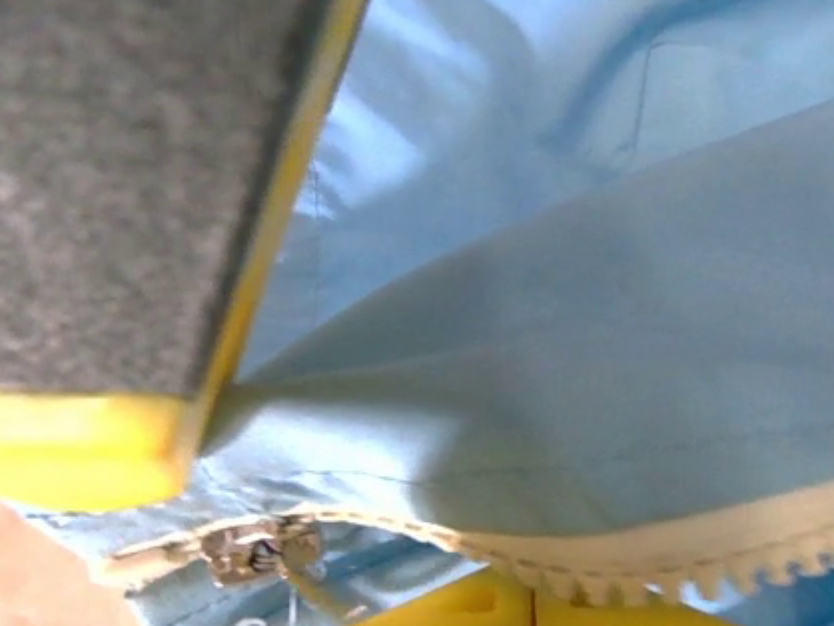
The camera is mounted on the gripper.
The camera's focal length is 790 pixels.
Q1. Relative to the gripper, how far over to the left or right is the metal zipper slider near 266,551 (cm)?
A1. Left by 3.2 cm.

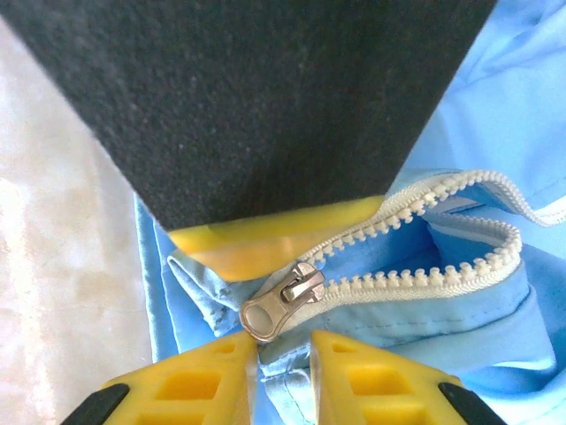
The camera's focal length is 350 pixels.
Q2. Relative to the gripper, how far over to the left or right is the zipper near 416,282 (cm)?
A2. Right by 3.2 cm.

